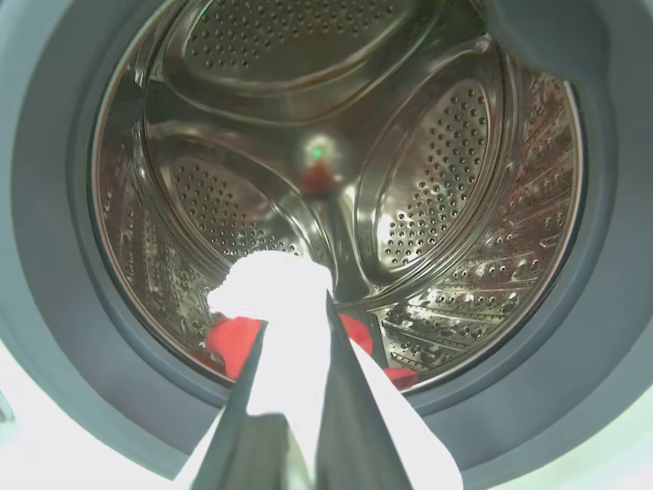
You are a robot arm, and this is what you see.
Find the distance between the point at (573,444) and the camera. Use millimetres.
200
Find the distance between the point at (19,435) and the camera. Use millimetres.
204
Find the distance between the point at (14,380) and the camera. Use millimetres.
183
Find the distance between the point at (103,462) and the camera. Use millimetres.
211
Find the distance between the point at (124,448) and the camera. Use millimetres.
205
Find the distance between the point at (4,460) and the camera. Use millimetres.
202
